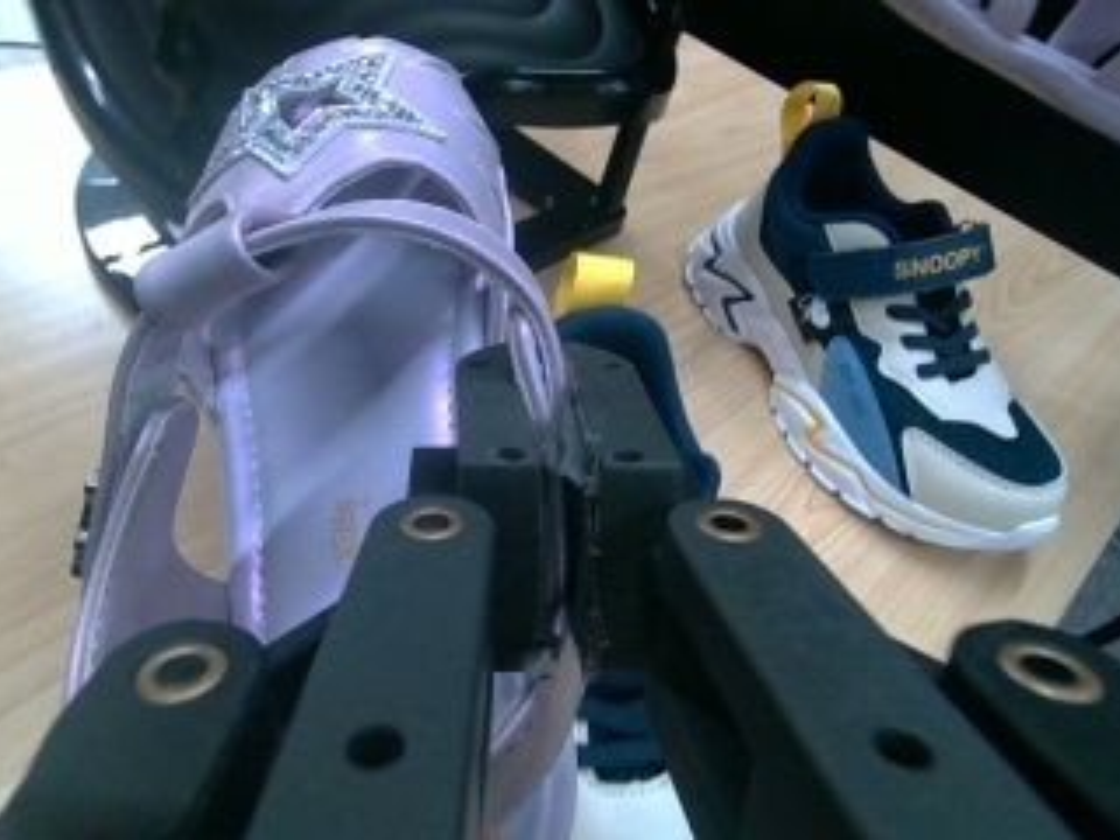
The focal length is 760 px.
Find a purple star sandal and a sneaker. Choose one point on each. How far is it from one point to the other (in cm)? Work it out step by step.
Purple star sandal: pixel (344, 274), depth ≈ 13.1 cm
Sneaker: pixel (831, 267), depth ≈ 32.8 cm
Difference in the image plane ≈ 17.9 cm
Depth difference = 32.8 − 13.1 = 19.7 cm
Straight-line distance = √(difference in the image plane² + depth difference²) = √(17.9² + 19.7²) = 26.6 cm
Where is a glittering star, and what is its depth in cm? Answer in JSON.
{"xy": [295, 110], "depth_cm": 13.3}
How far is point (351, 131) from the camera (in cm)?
12.7
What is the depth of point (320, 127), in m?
0.12
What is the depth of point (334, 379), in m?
0.13
